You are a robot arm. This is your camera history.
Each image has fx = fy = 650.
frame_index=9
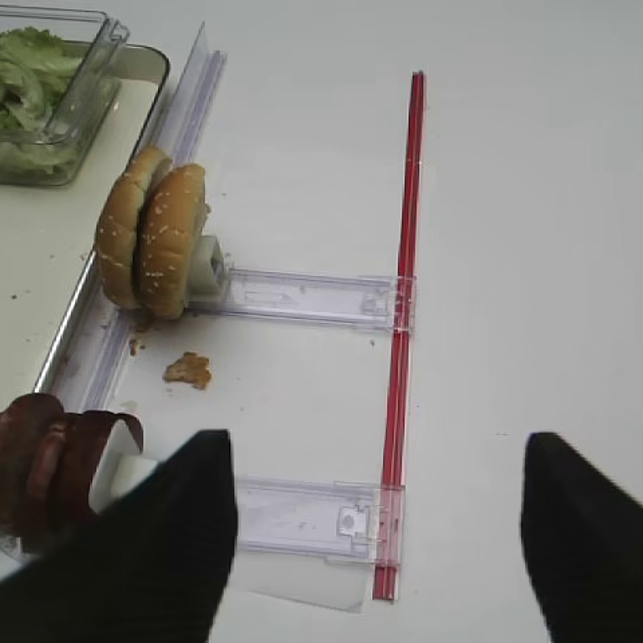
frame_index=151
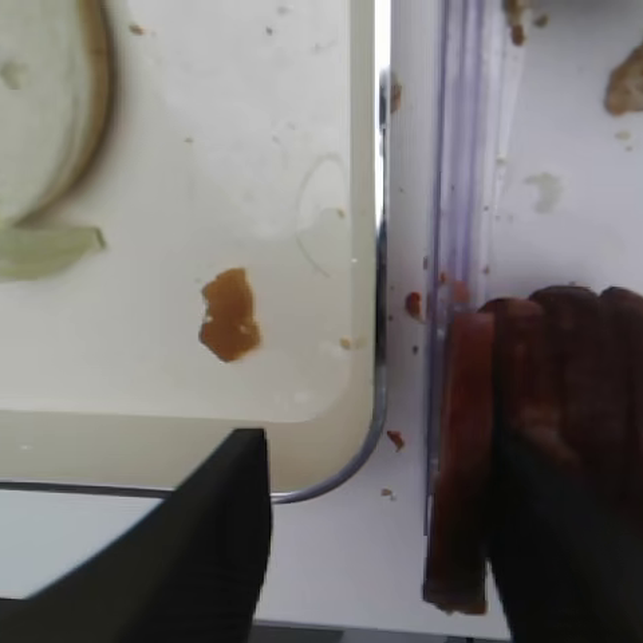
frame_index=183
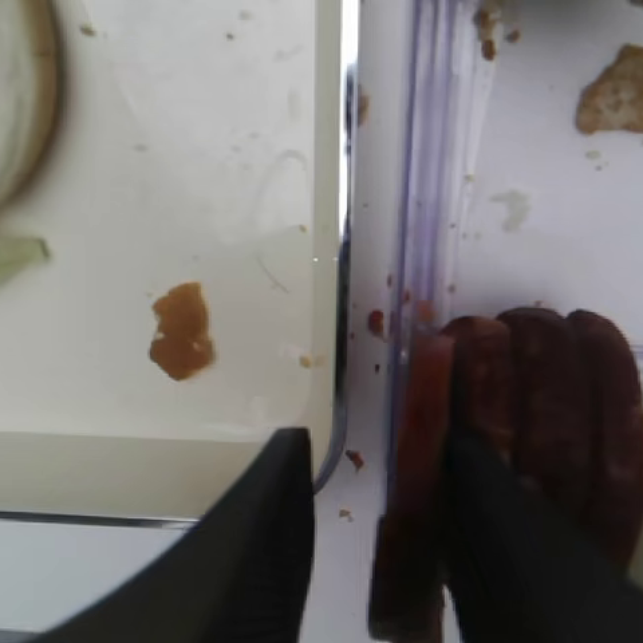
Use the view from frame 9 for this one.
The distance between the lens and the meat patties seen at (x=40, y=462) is 0.278 m.
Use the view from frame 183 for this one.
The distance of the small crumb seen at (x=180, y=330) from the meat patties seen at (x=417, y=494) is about 0.087 m.
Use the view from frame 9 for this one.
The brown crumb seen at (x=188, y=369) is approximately 0.025 m in width.
